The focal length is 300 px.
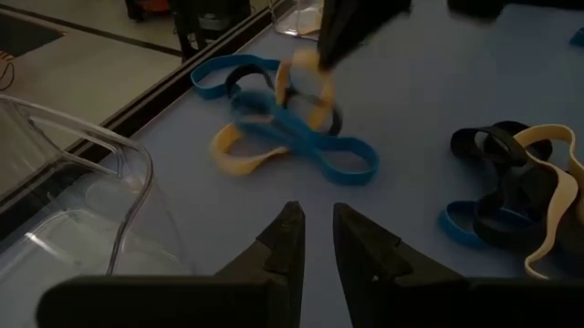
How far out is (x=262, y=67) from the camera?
0.372 metres

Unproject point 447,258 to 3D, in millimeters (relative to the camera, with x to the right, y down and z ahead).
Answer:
(107, 64, 205)

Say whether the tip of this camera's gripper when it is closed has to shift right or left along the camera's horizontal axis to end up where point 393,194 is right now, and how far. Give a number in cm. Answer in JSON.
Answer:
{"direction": "right", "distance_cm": 7.2}

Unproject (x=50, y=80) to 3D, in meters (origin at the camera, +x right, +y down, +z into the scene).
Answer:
(-1.655, -0.585, 1.985)

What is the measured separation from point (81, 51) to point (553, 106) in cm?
282.5

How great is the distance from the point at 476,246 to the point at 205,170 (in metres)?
0.225

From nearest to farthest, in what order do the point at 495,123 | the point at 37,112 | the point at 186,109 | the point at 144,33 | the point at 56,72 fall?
the point at 37,112, the point at 495,123, the point at 186,109, the point at 56,72, the point at 144,33

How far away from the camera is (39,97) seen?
1858 millimetres

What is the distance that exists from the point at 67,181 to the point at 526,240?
14.41 inches

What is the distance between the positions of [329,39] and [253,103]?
0.117 meters

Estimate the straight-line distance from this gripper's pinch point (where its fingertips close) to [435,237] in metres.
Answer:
0.145

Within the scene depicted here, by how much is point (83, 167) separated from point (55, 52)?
2.717 meters

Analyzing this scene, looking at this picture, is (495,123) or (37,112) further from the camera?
(495,123)

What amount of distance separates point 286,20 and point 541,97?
1.160ft

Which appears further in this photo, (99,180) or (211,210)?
(99,180)

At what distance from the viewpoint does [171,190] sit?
0.840ft

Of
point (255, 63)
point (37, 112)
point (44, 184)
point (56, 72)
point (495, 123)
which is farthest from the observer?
point (56, 72)

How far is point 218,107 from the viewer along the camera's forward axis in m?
0.331

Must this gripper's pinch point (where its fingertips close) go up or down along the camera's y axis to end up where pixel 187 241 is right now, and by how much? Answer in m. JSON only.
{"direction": "down", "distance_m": 0.038}

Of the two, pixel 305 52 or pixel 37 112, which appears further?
pixel 305 52

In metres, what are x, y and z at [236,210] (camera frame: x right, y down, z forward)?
(-0.046, 0.036, 0.239)

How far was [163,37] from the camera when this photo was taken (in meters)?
2.326

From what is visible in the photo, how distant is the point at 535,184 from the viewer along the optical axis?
0.208 m

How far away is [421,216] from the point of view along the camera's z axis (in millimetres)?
228

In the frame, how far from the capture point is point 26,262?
21.6 cm

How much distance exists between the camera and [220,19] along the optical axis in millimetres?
2229

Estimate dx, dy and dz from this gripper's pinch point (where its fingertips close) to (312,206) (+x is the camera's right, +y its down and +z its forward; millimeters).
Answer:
(5, 13, 129)
